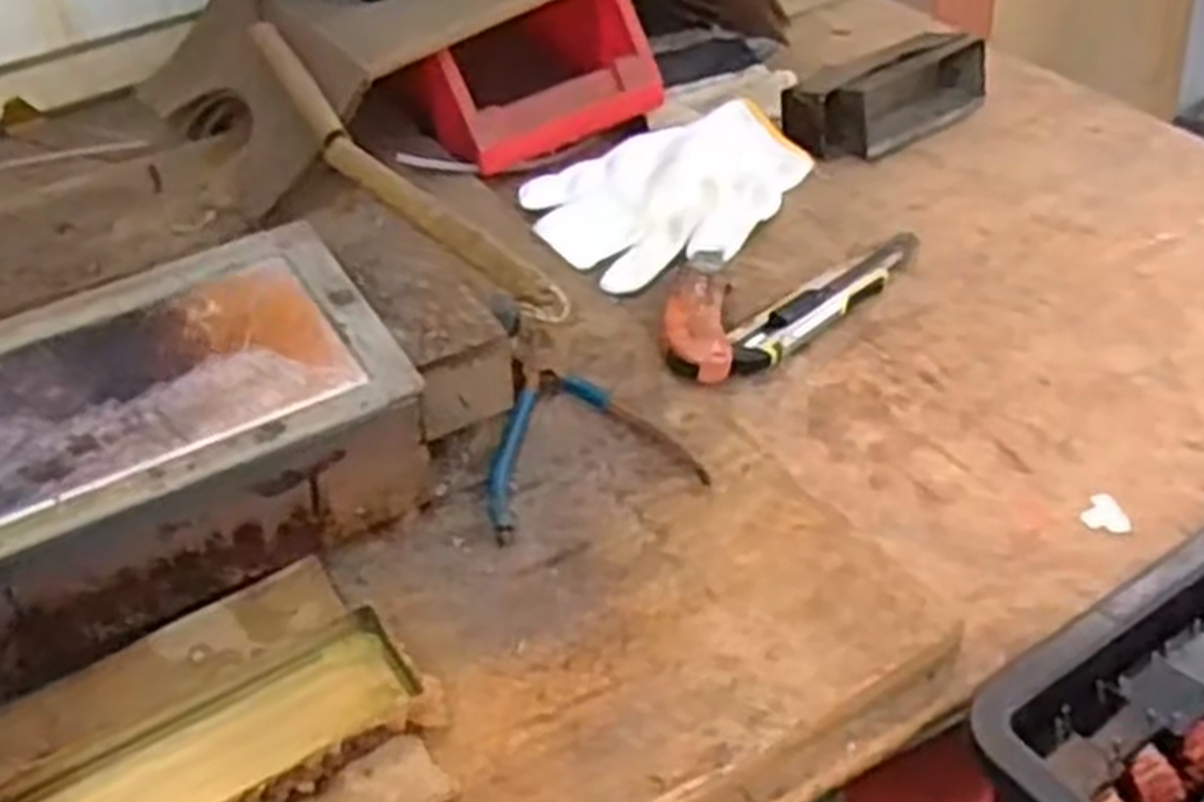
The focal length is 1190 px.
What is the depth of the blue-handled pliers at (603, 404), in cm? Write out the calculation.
Opposite edges: (487, 477), (711, 477)
Real size across the view ≈ 11.8 cm
Apparent size = 711 − 487 = 224 px
Distance = focal length × real size / apparent size = 1190 × 11.8 / 224 = 62.7 cm
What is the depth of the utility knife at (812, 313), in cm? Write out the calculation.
Opposite edges: (732, 361), (917, 244)
Real size across the view ≈ 13.4 cm
Apparent size = √((917 − 732)² + (361 − 244)²) = 219 px
Distance = focal length × real size / apparent size = 1190 × 13.4 / 219 = 72.8 cm
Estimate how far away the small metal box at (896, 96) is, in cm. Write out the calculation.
Opposite edges: (782, 127), (985, 55)
Real size across the view ≈ 15.7 cm
Apparent size = √((985 − 782)² + (127 − 55)²) = 215 px
Distance = focal length × real size / apparent size = 1190 × 15.7 / 215 = 86.9 cm
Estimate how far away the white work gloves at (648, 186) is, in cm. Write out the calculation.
Opposite edges: (549, 246), (807, 153)
Real size across the view ≈ 18.9 cm
Apparent size = √((807 − 549)² + (246 − 153)²) = 274 px
Distance = focal length × real size / apparent size = 1190 × 18.9 / 274 = 82.1 cm
